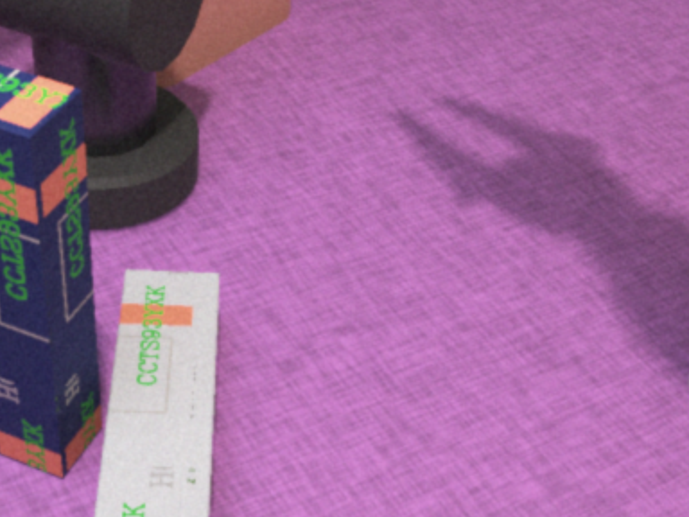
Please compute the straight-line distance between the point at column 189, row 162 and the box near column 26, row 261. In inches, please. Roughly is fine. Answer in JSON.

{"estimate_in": 9}

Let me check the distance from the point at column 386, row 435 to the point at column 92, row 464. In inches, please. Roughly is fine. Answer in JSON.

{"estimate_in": 6}

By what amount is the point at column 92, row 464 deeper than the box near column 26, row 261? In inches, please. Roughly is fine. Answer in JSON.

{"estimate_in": 3}

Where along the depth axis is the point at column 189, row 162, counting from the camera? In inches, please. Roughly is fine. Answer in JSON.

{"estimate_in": 29}

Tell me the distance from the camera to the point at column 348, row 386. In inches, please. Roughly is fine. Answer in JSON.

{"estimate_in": 25}

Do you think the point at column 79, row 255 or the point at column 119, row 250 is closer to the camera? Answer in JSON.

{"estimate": "point at column 79, row 255"}

